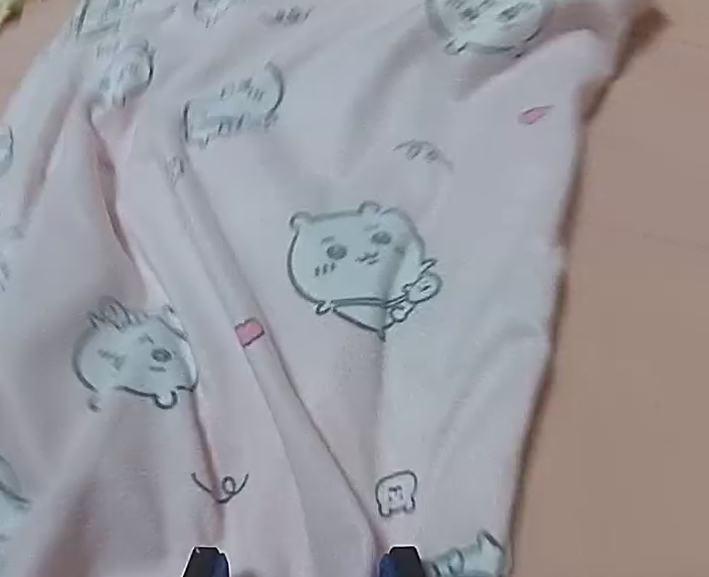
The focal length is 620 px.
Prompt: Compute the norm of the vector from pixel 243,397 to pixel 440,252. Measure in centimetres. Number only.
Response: 5.5

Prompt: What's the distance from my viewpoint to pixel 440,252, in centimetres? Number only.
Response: 14.1

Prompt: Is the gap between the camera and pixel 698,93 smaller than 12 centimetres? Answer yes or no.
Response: No

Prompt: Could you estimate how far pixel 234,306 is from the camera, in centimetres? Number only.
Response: 14.1

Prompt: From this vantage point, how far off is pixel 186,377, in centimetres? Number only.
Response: 13.8

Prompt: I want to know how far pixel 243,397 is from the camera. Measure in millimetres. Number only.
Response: 132

